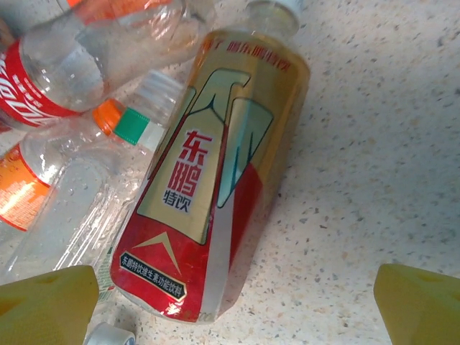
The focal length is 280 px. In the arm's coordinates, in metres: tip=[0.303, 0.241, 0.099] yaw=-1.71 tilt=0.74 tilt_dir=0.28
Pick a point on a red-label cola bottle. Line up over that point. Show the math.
Red-label cola bottle: pixel (43, 79)
Going straight down, the gripper lands at: (283, 259)
Offset right in the picture ≈ -0.141 m
Offset up in the picture ≈ 0.117 m
Picture right, in the arm's axes = (cos(yaw), sin(yaw)) = (cos(-1.71), sin(-1.71)) = (-0.139, -0.990)
Picture up, in the arm's axes = (-sin(yaw), cos(yaw)) = (0.990, -0.139)
Move = offset right * picture right + offset up * picture up = -0.141 * (-0.139, -0.990) + 0.117 * (0.990, -0.139) = (0.135, 0.123) m
Goal = tip + move = (0.303, 0.241) + (0.135, 0.123) = (0.438, 0.364) m
Distance to move = sqrt(0.135^2 + 0.123^2) = 0.183 m
Lined up before the move (within 0.02 m)? 0.183 >= 0.02, so no
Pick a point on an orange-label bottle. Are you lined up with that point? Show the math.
Orange-label bottle: pixel (21, 187)
Going straight down, the gripper lands at: (283, 259)
Offset right in the picture ≈ -0.166 m
Offset up in the picture ≈ 0.047 m
Picture right, in the arm's axes = (cos(yaw), sin(yaw)) = (cos(-1.71), sin(-1.71)) = (-0.139, -0.990)
Picture up, in the arm's axes = (-sin(yaw), cos(yaw)) = (0.990, -0.139)
Move = offset right * picture right + offset up * picture up = -0.166 * (-0.139, -0.990) + 0.047 * (0.990, -0.139) = (0.070, 0.158) m
Goal = tip + move = (0.303, 0.241) + (0.070, 0.158) = (0.373, 0.399) m
Distance to move = sqrt(0.070^2 + 0.158^2) = 0.173 m
Lined up (within 0.02 m)? 0.173 >= 0.02, so no
